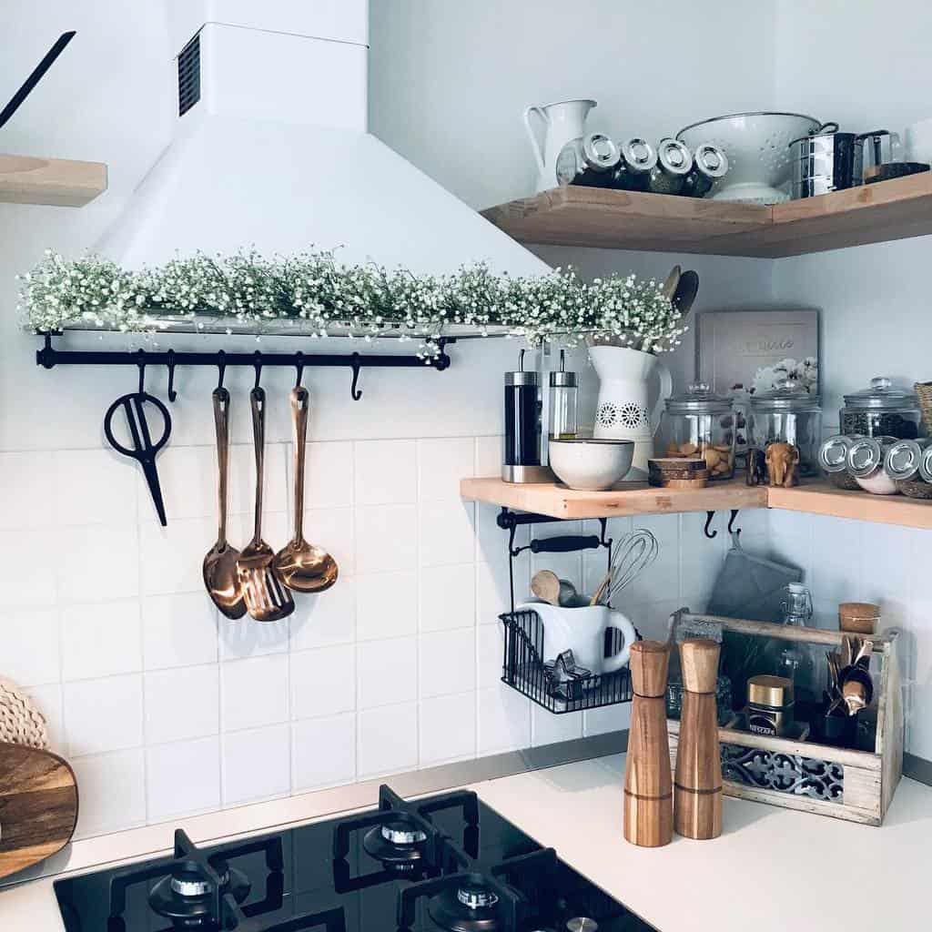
Quick one: depth of the baby's breath flower garland (metres)?
=> 1.76 metres
Report the depth value at the spot at [250, 389]. Answer in metres.
=> 2.03 metres
Please report the distance between the lens and the wooden pepper mill at pixel [649, 750]. Answer in metres.
=> 1.98 metres
Distance of the hanging copper utensil at pixel [257, 549] from the lens (metres)?
=> 2.02 metres
Along the viewing direction, how far away is the small wooden crate (metres)?
=> 2.08 metres
Could you estimate how far the spot at [428, 272] is from the camera (metres)?
=> 1.80 metres
Please give distance of the hanging copper utensil at pixel [257, 549] from the wooden pepper mill at pixel [649, 750]. Answer in metres.
=> 0.57 metres
How far off is the spot at [608, 672] from whoever took this picture (metres)?
=> 2.15 metres
